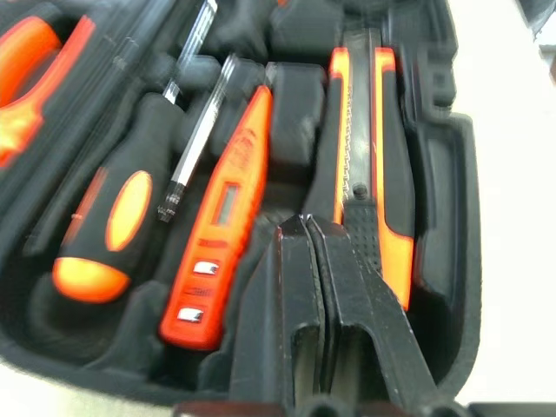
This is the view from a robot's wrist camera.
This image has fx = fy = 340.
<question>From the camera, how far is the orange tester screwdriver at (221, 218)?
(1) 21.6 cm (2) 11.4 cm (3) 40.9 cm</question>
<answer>2</answer>
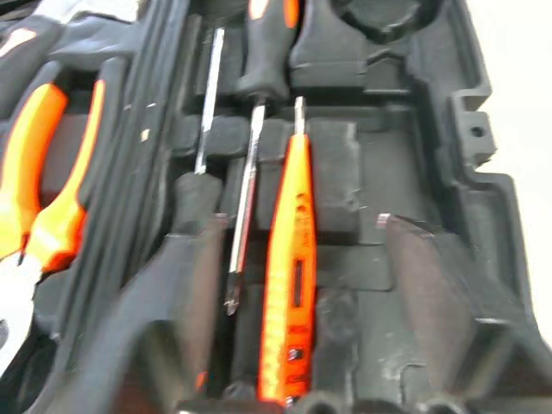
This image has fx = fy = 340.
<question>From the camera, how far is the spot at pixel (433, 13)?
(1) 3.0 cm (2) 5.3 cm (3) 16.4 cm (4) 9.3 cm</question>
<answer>3</answer>
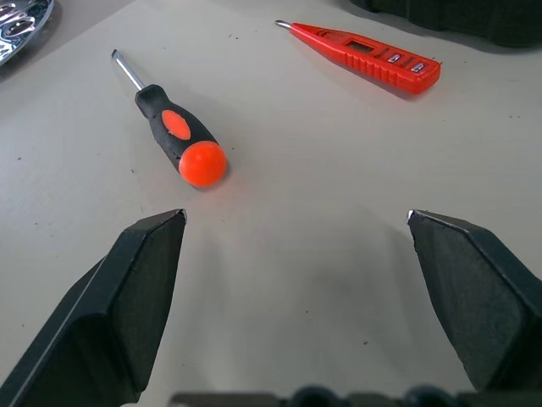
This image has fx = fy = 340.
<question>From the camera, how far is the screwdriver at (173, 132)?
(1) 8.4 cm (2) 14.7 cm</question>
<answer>2</answer>
